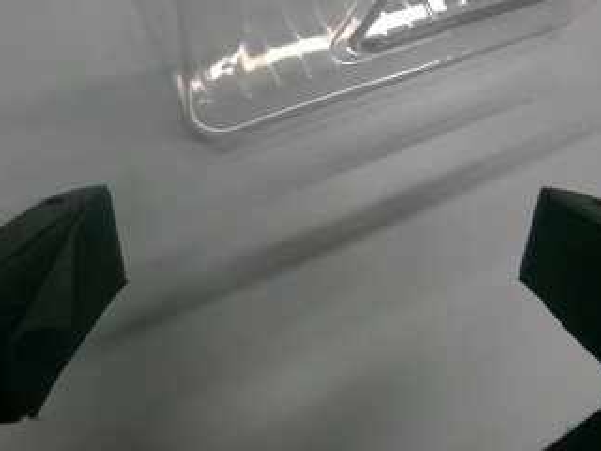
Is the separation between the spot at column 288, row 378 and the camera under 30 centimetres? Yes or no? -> yes
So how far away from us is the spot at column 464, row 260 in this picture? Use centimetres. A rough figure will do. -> 13 centimetres
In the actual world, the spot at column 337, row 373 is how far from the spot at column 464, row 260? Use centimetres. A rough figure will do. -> 6 centimetres
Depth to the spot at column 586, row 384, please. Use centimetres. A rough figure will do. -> 14 centimetres
